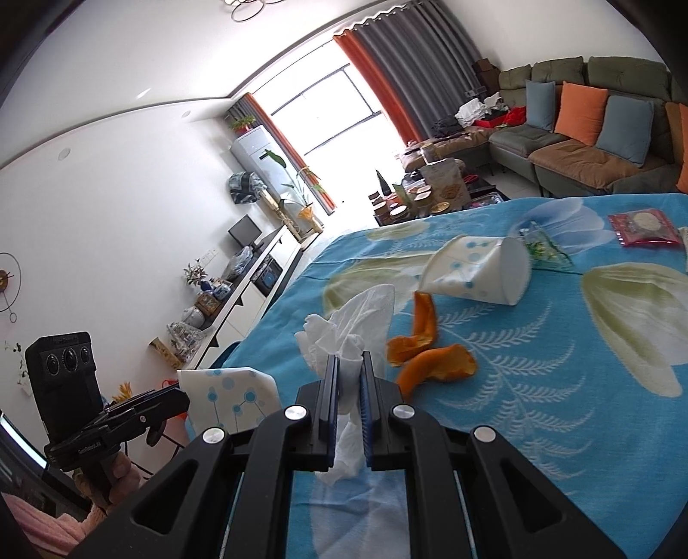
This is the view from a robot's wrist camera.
How far apart, point to point, are the crumpled white tissue at (353, 318) and the cup at (228, 396) (m)?
0.113
What's the camera depth reading for the cup at (228, 396) (m)?
0.175
What's the distance from my viewpoint to the point at (485, 292) (m)?
0.173
